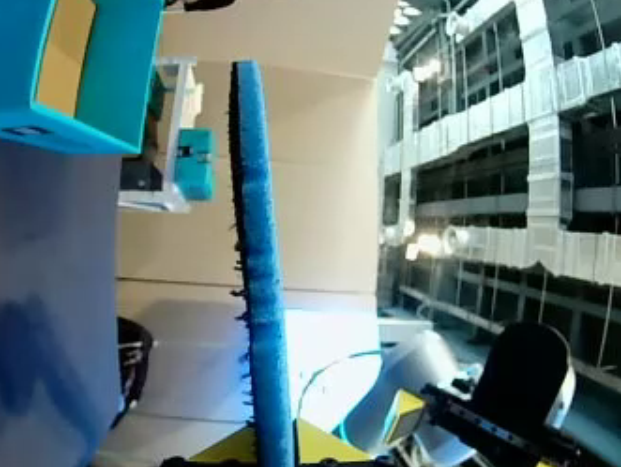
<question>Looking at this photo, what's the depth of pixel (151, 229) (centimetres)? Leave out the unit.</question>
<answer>226.7</answer>
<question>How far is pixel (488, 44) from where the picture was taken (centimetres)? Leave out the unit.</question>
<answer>486.3</answer>
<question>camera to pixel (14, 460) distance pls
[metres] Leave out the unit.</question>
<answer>0.383</answer>
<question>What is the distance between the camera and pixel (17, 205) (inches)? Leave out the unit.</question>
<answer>17.6</answer>
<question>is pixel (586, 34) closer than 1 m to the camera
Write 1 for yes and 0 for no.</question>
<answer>0</answer>
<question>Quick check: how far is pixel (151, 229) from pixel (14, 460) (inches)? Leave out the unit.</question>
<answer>78.4</answer>
